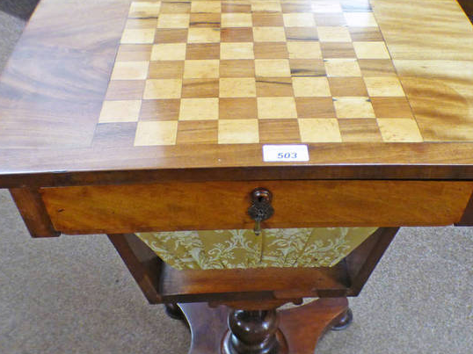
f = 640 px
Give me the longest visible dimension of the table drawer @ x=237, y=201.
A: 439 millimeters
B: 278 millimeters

A

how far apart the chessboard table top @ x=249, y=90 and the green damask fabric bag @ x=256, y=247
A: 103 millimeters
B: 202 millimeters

B

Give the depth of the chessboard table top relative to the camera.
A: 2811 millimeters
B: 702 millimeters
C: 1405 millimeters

B

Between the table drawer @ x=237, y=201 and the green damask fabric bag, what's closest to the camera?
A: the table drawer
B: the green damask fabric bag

A

